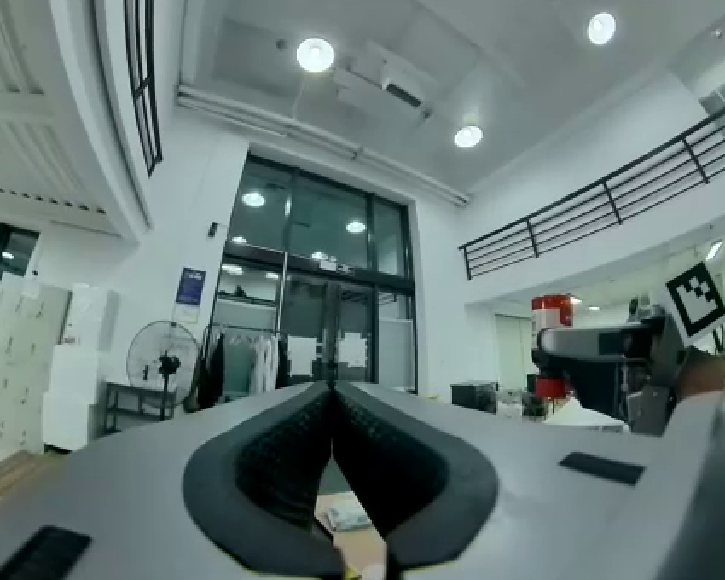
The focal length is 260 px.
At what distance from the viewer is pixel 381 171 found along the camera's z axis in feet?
17.043

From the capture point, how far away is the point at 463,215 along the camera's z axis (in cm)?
633.3

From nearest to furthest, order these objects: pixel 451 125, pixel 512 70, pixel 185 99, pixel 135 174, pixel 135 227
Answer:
pixel 135 174, pixel 135 227, pixel 185 99, pixel 512 70, pixel 451 125

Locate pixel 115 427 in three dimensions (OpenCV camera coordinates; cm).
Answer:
(-265.7, 164.5, 196.7)

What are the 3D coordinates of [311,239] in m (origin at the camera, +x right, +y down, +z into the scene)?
(-0.896, -0.886, 4.416)

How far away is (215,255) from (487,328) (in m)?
6.011

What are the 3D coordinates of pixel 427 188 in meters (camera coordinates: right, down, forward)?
(1.563, -2.348, 5.752)

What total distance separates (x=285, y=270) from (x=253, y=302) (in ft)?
2.376

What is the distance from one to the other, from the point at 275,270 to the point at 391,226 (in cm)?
286.5

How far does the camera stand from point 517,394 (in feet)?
17.856

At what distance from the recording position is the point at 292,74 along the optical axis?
3665mm

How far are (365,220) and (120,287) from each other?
440.8 centimetres

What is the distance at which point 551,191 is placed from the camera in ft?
15.010

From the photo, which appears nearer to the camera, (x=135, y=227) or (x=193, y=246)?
(x=135, y=227)

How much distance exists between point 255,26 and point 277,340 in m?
4.987

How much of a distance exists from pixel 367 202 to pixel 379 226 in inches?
22.78

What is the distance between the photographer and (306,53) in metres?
2.713

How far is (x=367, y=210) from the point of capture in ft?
17.310

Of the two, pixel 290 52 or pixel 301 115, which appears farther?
pixel 301 115

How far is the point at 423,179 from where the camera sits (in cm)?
536.0

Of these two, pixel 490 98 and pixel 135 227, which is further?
pixel 490 98

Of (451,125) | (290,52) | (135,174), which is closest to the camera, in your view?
(135,174)

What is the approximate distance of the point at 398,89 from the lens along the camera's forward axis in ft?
10.329
